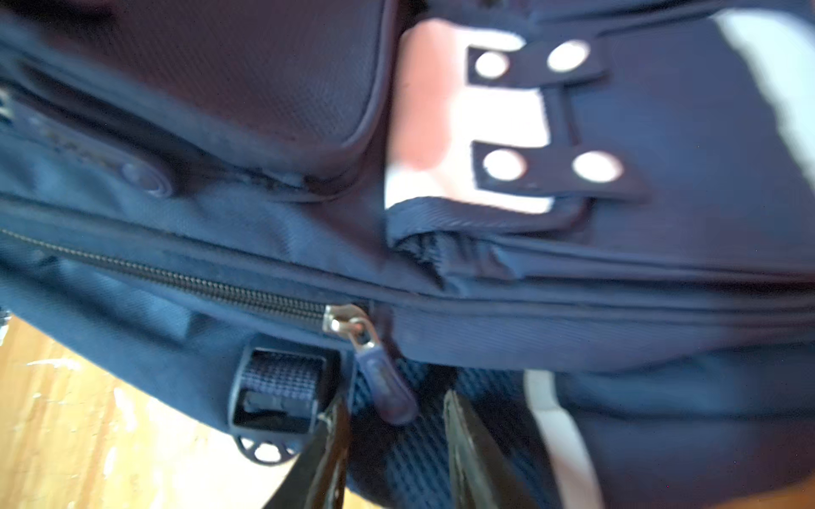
[request] Straight-line from the fingertips, is the bag at (264,225) further than 13cm away?
[reply] nope
[request] The bag at (264,225) won't move. To reach it, does the zip slider at (346,322) go up or down in the image?
[reply] up
[request] In the camera view, which horizontal direction from the zip slider at (346,322) is the gripper in?
[reply] right
